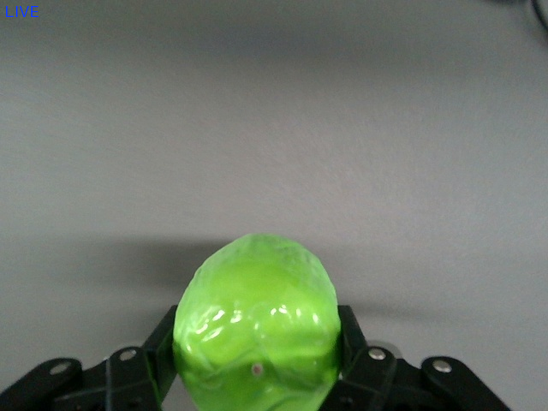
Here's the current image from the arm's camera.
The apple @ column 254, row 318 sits 0.12 m from the camera.
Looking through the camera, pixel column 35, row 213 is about 0.23 m away.
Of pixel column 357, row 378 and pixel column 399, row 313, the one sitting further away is pixel column 399, row 313.
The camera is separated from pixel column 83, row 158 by 0.23 m.
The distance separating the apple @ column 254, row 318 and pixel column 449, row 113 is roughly 0.20 m.
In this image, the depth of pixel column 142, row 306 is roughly 0.23 m.
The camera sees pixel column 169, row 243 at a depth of 0.23 m.
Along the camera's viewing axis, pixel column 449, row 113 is 0.23 m out.
